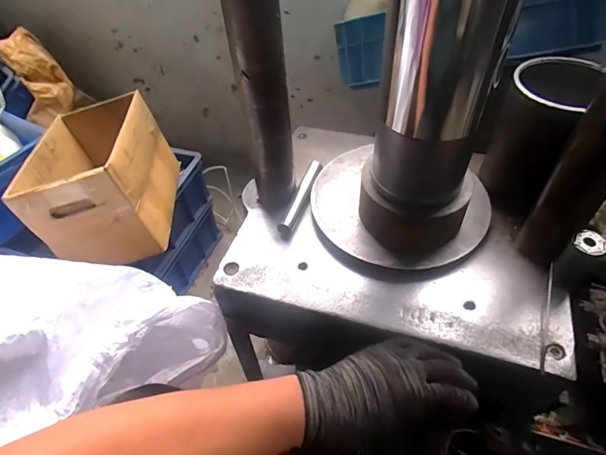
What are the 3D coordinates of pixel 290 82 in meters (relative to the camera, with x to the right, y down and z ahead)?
(-0.038, -0.425, 1.188)

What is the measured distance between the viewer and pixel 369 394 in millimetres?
391

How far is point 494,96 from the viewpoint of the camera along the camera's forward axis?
2.026 feet

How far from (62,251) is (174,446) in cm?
53.7

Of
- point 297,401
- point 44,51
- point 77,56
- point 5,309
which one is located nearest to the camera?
point 297,401

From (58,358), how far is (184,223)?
511 mm

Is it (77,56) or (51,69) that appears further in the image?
(77,56)

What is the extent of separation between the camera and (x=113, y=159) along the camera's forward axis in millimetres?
657

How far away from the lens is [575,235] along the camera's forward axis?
49.4 centimetres

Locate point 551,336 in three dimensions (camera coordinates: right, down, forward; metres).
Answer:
(0.297, 0.131, 0.483)

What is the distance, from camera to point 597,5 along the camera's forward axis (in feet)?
1.880

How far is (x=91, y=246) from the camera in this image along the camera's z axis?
0.733 meters

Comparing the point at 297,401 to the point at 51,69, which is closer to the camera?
the point at 297,401

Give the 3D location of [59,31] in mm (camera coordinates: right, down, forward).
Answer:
(-752, -604, 1247)

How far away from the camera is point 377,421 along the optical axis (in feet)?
1.266

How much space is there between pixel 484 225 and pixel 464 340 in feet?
0.570

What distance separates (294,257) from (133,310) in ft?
0.942

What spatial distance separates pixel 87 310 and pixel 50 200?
0.206 m

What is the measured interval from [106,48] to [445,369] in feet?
4.397

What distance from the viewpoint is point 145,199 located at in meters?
0.732

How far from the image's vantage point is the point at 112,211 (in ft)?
2.235

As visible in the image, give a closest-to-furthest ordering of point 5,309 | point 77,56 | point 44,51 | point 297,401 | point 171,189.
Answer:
1. point 297,401
2. point 5,309
3. point 171,189
4. point 44,51
5. point 77,56

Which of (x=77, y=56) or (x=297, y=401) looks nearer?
(x=297, y=401)
